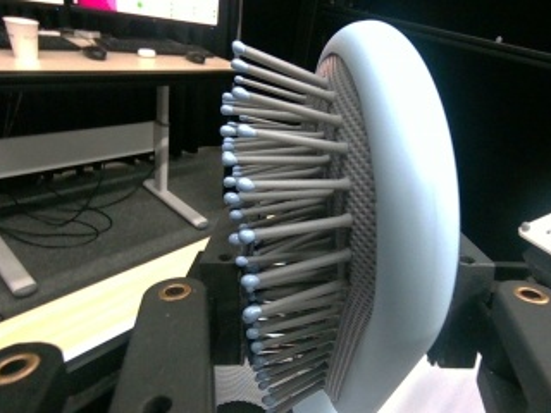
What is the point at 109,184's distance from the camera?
76.77 inches

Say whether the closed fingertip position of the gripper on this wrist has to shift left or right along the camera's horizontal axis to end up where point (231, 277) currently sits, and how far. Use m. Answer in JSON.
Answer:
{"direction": "left", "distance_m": 0.025}

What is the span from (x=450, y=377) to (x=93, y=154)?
1.634 meters

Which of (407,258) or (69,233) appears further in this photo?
(69,233)

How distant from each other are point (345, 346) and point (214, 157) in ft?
8.034

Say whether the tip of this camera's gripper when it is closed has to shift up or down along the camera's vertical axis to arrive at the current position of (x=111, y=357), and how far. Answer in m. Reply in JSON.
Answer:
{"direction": "down", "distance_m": 0.020}

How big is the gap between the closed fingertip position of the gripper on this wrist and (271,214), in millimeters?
37

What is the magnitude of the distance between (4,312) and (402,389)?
4.259ft

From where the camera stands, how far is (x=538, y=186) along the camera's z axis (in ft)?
3.533

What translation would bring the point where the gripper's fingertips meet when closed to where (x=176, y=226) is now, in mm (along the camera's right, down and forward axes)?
(-471, 84, 1645)

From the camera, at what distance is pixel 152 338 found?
61 mm

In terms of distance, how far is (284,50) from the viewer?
61.92 inches

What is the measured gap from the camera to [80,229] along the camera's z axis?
1620 mm

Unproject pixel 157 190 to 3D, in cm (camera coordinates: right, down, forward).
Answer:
(-60.0, -8.4, 194.8)

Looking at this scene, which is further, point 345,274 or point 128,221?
point 128,221

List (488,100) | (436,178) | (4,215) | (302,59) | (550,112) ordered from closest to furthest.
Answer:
(436,178) → (550,112) → (488,100) → (302,59) → (4,215)

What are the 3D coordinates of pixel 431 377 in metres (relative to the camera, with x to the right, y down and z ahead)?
(0.182, 0.200, 0.424)

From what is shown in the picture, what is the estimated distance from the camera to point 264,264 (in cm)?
7.8

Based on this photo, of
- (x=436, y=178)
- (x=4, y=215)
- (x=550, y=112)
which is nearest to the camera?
(x=436, y=178)

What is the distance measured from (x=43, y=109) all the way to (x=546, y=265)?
5.497 feet

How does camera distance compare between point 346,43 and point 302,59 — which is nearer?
point 346,43

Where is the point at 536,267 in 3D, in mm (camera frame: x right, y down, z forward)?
(192, 45, 263)

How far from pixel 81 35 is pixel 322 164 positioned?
5.236 ft

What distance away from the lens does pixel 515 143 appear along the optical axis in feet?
3.582

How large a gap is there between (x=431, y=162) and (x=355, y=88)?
0.023 meters

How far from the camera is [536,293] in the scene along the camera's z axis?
0.225 feet

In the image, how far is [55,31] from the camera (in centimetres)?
132.7
